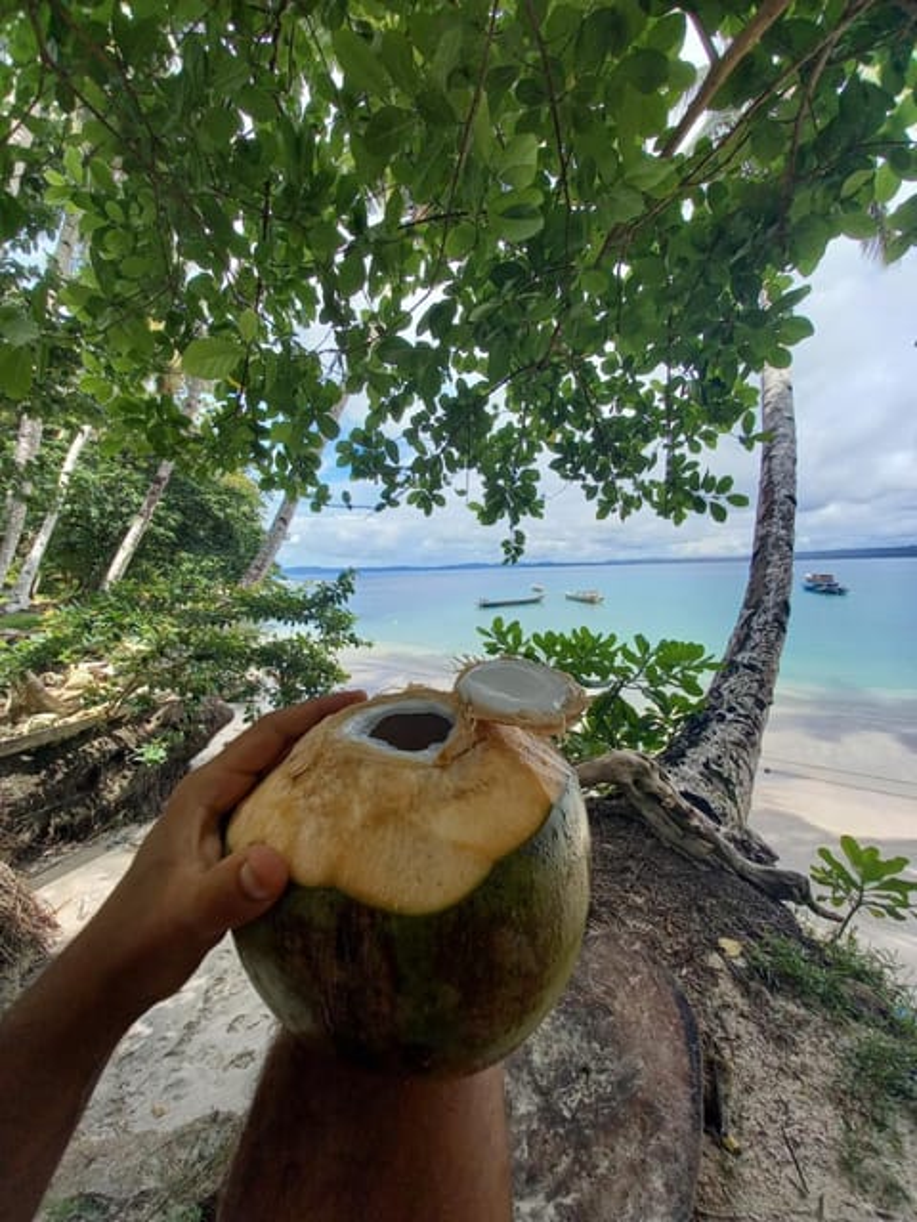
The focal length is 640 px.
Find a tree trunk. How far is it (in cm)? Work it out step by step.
Location: (734, 697)
Opposite edges: (696, 858), (788, 373)
Apparent size = √((788 - 696)² + (858 - 373)²) = 494 px
Actual size ≈ 194.5 cm
Distance = focal length × actual size / apparent size = 640 × 194.5 / 494 = 252.0 cm
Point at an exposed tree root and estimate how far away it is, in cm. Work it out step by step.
Location: (688, 823)
Opposite edges: (587, 760), (837, 919)
Apparent size = √((837 - 587)² + (919 - 760)²) = 296 px
Actual size ≈ 94.6 cm
Distance = focal length × actual size / apparent size = 640 × 94.6 / 296 = 204.5 cm
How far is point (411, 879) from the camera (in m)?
0.725
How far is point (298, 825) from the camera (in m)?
0.766
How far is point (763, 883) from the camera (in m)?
1.970
